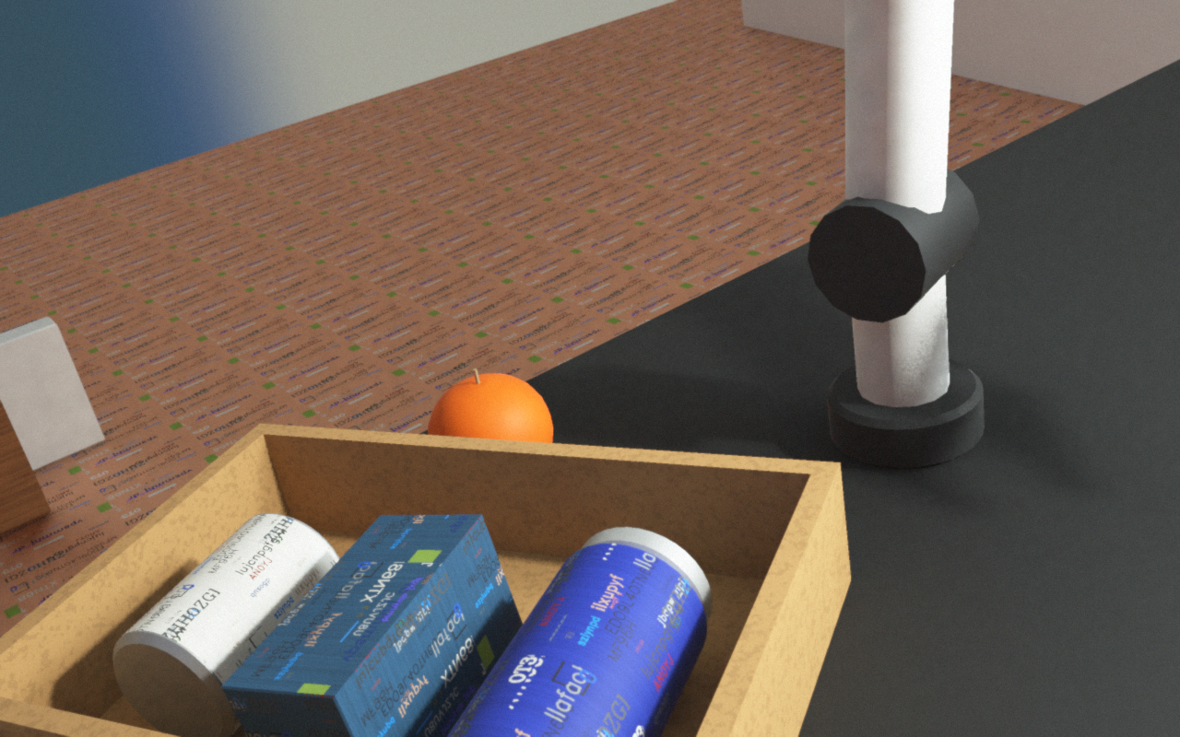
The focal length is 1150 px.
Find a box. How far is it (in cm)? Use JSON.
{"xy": [384, 637], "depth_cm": 50.8}
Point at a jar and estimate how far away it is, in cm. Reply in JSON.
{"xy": [600, 646], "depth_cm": 49.3}
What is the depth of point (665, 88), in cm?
454.3
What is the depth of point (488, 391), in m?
0.738
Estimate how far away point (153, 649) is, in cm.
56.0
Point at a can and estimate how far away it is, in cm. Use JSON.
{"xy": [218, 625], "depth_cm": 57.3}
